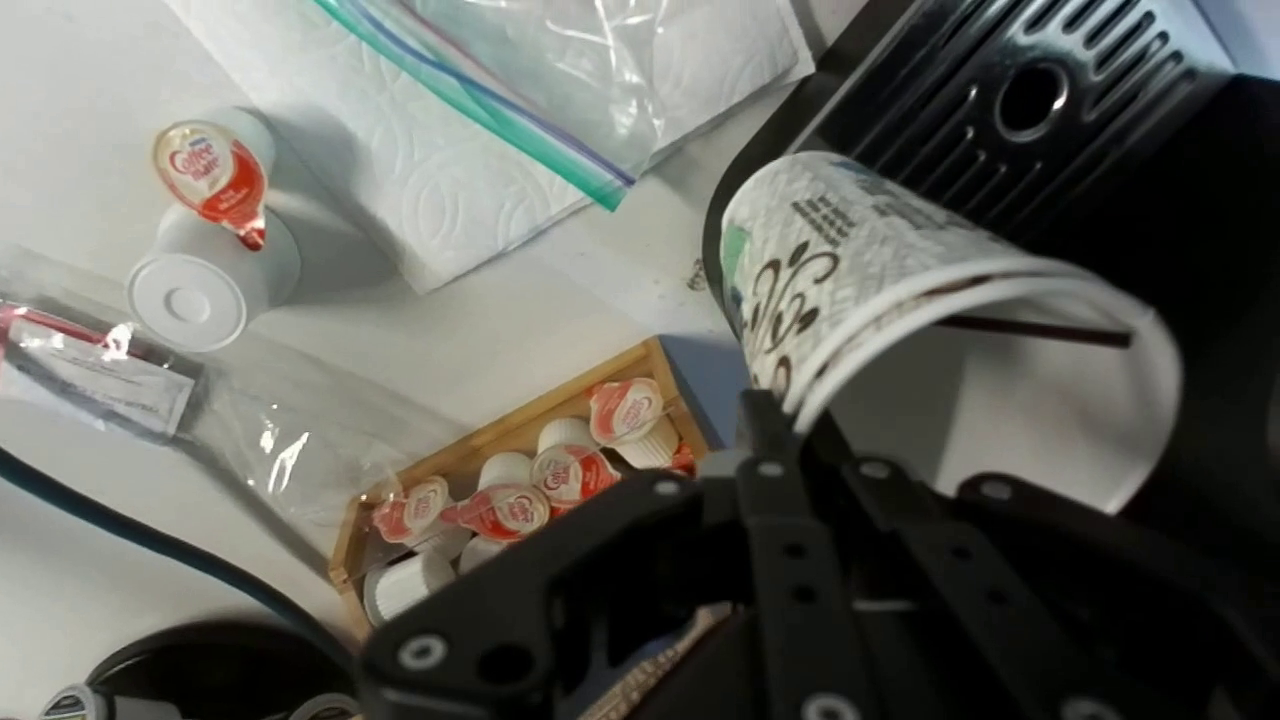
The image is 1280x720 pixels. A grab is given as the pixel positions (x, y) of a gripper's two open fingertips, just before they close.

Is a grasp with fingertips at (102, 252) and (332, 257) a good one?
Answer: Yes

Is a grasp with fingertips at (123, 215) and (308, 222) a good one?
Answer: Yes

